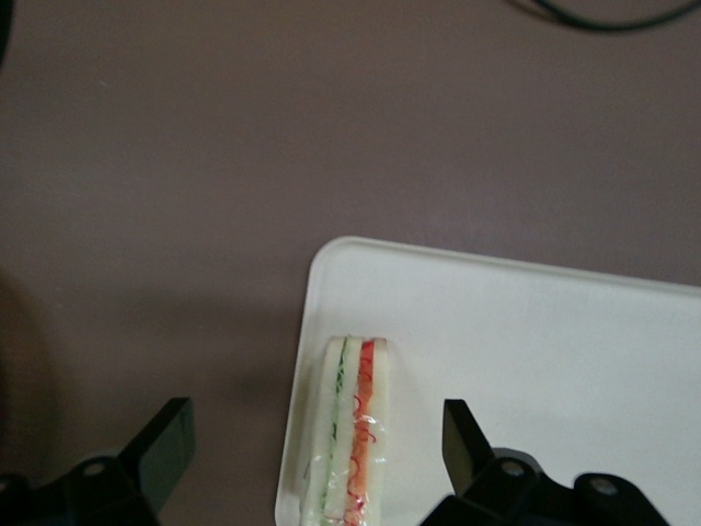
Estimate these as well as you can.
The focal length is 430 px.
Prompt: How far do I need to slide sideways to line up with the wrapped sandwich? Reply in plain English.
Response: That's 1 cm right.

Prompt: How far does the TCP still need to travel forward to reach the level of the wrapped sandwich? Reply in plain English.
Response: Estimated 12 cm.

